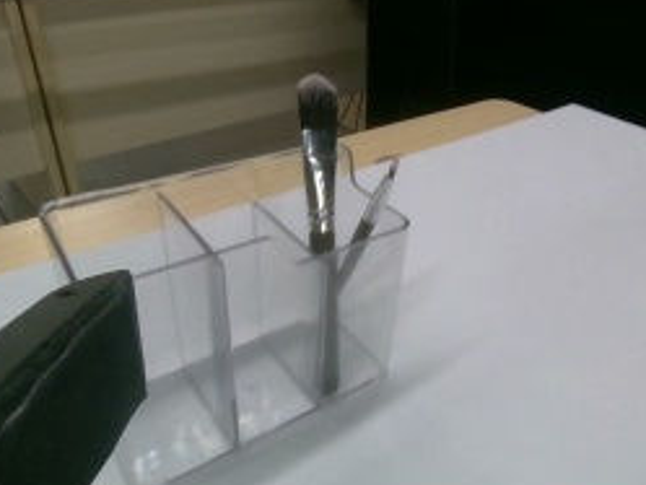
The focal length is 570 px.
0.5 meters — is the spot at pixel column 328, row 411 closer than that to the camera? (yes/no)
Yes.
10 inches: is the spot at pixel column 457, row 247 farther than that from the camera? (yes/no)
Yes.
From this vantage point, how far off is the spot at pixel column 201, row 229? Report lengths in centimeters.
24.0 centimeters.
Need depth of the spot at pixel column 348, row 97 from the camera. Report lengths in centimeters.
205.9 centimeters.
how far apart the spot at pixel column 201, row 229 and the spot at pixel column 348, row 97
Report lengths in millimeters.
1899 millimeters.
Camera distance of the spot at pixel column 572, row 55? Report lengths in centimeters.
120.0 centimeters.
